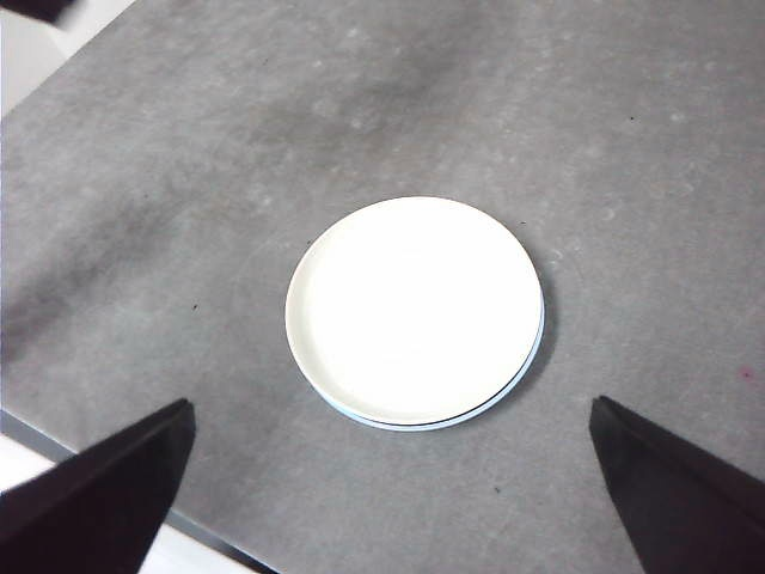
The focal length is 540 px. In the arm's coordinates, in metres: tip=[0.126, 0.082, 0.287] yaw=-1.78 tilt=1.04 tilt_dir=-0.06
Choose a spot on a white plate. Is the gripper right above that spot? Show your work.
White plate: at (412, 311)
Spot straight below the gripper: below the picture
Offset right in the picture: about -0.045 m
Offset up in the picture: about 0.206 m
Picture right, in the arm's axes = (cos(yaw), sin(yaw)) = (cos(-1.78), sin(-1.78)) = (-0.208, -0.978)
Picture up, in the arm's axes = (-sin(yaw), cos(yaw)) = (0.978, -0.208)
Move = offset right * picture right + offset up * picture up = -0.045 * (-0.208, -0.978) + 0.206 * (0.978, -0.208) = (0.211, 0.001) m
New position = tip + move = (0.126, 0.082) + (0.211, 0.001) = (0.337, 0.083) m
Distance to move = sqrt(0.211^2 + 0.001^2) = 0.211 m
Lined up (within 0.02 m)? 0.211 >= 0.02, so no
